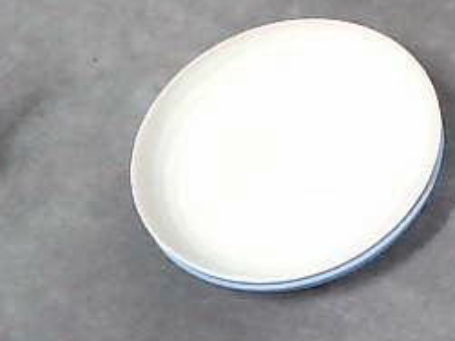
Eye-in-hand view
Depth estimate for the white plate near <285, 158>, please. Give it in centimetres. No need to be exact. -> 54
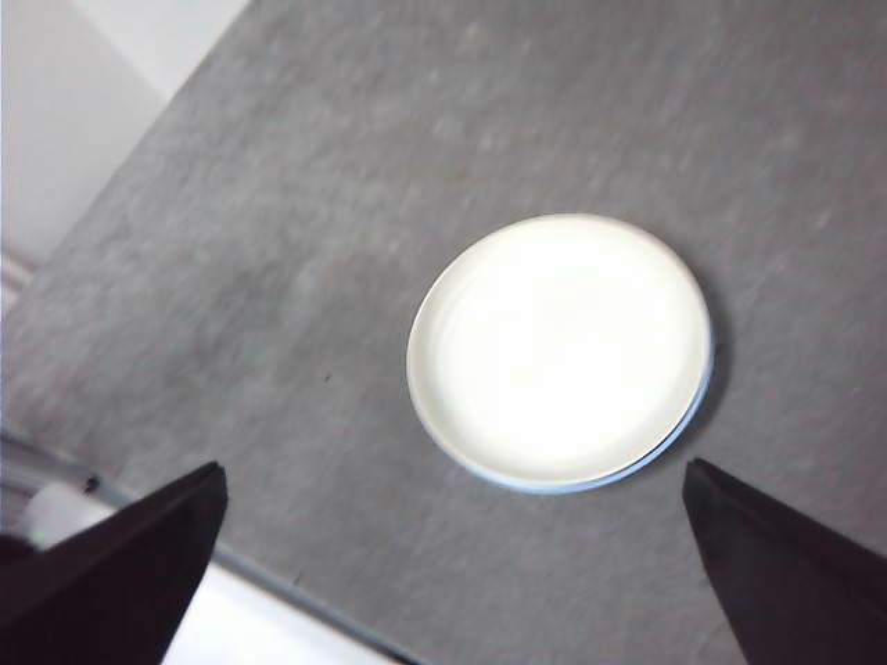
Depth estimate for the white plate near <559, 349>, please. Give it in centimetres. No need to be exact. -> 45
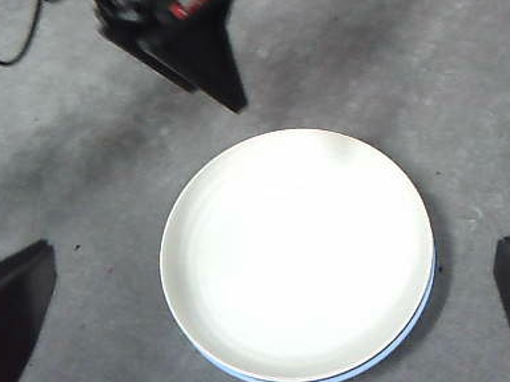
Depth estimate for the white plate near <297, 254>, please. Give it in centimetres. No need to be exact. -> 47
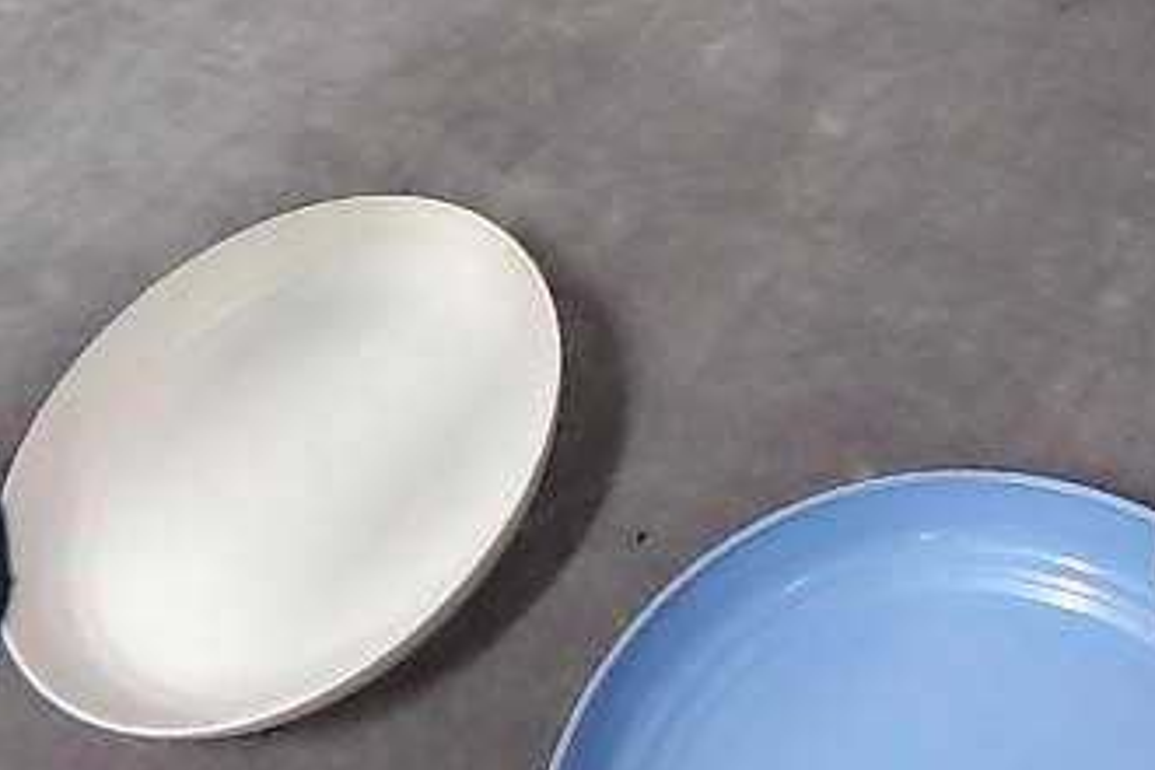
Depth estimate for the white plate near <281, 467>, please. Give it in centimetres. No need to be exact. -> 52
